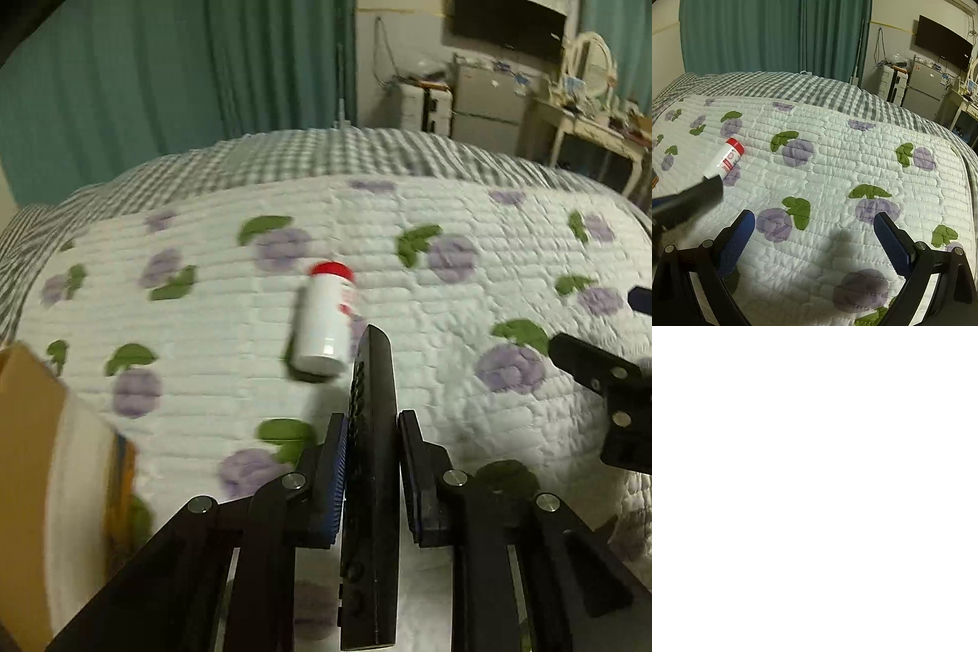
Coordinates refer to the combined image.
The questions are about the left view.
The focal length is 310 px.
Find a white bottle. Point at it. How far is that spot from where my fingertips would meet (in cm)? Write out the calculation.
Where the fingertips would meet: at (369, 423), depth ≈ 13.1 cm
White bottle: at (326, 321), depth ≈ 19.2 cm
Ahead = object depth - fingertip depth = 19.2 - 13.1 = 6.1 cm
Right of the fingertips ≈ -2.8 cm
Down from the fingertips ≈ -4.8 cm
Total distance = √(ahead² + right² + down²) = √(6.1² + (-2.8)² + (-4.8)²) = 8.3 cm
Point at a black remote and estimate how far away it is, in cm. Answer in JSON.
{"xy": [371, 481], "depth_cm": 9.0}
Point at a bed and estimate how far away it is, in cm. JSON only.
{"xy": [483, 241], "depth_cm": 25.2}
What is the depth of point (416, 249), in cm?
24.6
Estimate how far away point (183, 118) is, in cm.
107.3
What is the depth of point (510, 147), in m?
1.380
